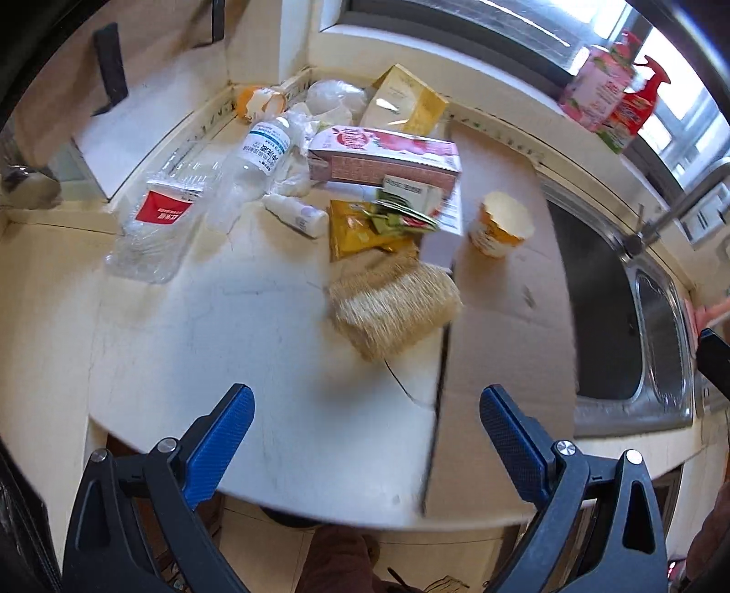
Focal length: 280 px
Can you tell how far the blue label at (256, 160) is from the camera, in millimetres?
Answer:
That's 206 millimetres.
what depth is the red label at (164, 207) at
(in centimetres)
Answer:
It's 19.2 centimetres away.
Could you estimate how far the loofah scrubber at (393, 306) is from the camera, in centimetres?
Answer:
Close to 17.3 centimetres.
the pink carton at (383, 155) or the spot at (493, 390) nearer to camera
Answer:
The spot at (493, 390), I think.
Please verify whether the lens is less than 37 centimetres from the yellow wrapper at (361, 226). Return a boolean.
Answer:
True
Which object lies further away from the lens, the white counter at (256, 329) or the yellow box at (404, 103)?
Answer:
The yellow box is deeper.
